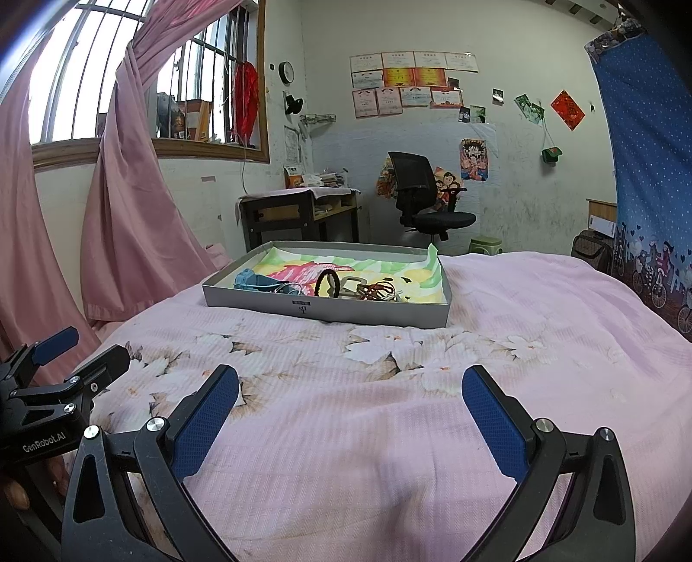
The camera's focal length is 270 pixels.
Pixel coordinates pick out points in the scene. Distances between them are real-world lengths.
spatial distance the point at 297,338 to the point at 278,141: 5.7 feet.
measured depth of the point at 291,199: 3.8 feet.
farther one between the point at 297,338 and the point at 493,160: The point at 493,160.
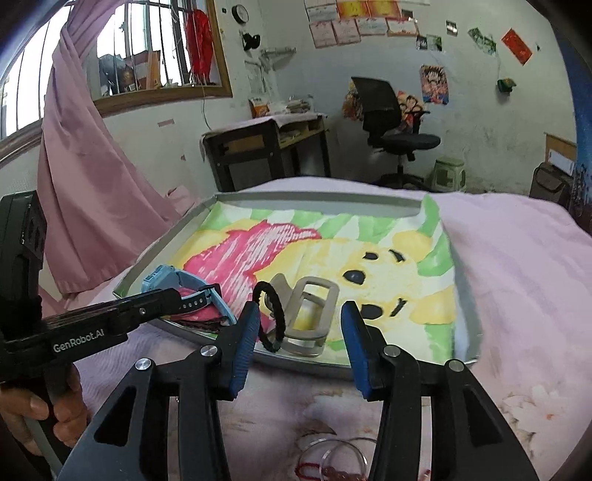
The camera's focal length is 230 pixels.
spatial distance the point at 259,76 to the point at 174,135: 3.6 feet.
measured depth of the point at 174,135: 2.6 feet.
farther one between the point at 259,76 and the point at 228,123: The point at 259,76.
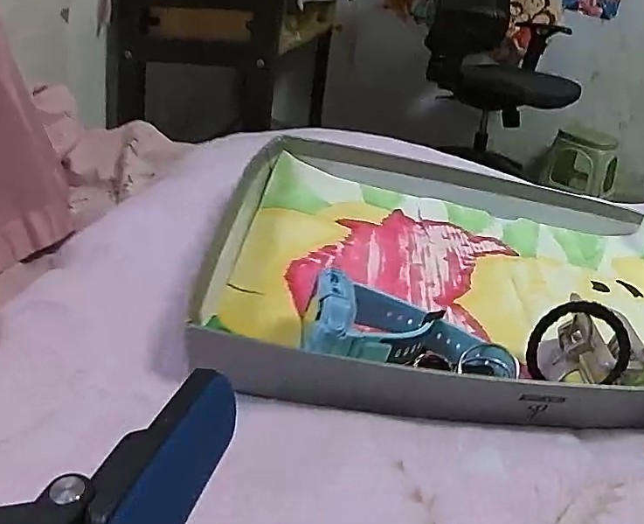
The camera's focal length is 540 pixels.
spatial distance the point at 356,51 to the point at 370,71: 0.3 feet.
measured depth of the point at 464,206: 1.5 feet.
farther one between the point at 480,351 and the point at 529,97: The point at 529,97.
